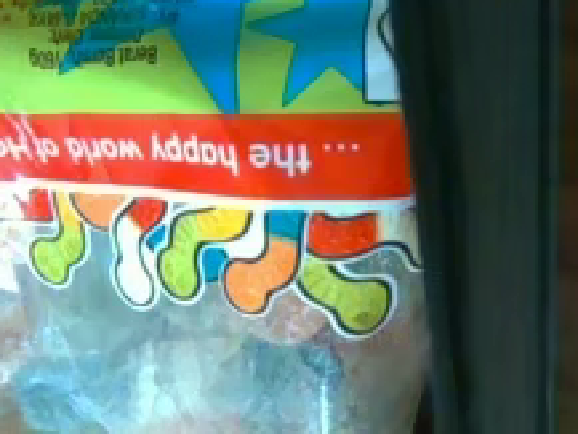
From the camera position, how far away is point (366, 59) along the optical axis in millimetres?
94

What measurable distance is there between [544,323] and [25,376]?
0.071 metres

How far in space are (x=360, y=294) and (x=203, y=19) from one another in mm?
34

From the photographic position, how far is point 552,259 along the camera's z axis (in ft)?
0.382

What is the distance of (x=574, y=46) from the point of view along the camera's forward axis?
10.8 centimetres

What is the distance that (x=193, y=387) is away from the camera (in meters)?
0.116

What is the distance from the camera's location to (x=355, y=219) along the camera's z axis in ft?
0.328

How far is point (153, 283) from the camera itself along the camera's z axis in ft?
0.366

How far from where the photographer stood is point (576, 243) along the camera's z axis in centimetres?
11.8

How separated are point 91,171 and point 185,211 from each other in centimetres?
1.1

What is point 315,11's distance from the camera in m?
0.094

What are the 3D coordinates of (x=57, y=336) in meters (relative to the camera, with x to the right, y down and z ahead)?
(-0.029, 0.016, 0.120)

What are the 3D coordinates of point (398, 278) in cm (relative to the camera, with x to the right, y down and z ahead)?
(1.3, 0.7, 10.1)

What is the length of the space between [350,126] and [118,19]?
0.087ft

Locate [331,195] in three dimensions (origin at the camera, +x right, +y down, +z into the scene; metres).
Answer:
(0.005, -0.002, 0.100)

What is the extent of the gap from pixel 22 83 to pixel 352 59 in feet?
0.121

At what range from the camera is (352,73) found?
9.4cm
